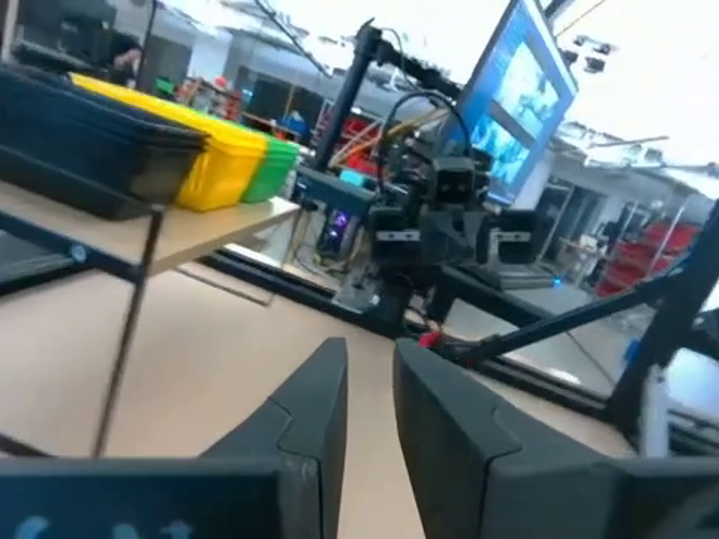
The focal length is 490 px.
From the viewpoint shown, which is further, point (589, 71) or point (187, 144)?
point (589, 71)

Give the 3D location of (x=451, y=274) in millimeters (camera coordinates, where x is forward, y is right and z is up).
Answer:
(1074, 198, -12)

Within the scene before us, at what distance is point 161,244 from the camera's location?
0.953ft

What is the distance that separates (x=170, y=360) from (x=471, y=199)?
371 mm

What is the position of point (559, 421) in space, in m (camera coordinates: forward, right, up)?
(0.649, 0.260, -0.200)

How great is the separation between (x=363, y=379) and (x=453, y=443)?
49.4cm

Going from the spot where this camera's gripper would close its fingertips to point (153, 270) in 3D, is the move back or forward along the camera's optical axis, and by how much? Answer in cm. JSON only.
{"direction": "forward", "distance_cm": 15.4}

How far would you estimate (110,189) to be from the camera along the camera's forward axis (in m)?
0.283

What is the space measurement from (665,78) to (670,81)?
0.045 m

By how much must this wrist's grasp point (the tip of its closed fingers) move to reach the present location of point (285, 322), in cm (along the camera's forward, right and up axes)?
(52.0, -10.1, -4.9)

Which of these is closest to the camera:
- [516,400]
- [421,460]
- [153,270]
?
[421,460]

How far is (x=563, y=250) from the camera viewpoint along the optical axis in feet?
15.471

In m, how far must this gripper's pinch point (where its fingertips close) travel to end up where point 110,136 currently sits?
0.241

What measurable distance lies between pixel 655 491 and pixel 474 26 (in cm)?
416.2

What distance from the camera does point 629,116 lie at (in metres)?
4.390

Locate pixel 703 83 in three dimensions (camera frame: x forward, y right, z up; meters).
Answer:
(4.224, 2.858, 1.557)

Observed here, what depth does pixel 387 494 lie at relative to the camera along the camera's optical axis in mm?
378

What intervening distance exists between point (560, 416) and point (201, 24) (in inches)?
162.00

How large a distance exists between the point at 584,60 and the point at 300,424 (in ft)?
16.443

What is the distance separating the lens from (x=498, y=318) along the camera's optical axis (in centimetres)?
115.9

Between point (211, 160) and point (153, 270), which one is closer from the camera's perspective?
point (153, 270)

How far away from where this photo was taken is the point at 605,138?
444.9cm

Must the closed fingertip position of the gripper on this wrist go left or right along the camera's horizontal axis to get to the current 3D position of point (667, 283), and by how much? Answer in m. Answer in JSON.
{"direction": "right", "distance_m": 0.401}

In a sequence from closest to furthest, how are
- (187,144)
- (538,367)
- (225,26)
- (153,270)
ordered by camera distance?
1. (153,270)
2. (187,144)
3. (538,367)
4. (225,26)

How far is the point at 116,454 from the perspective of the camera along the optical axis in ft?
1.010

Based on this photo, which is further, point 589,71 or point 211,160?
point 589,71

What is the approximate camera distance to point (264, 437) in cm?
6.2
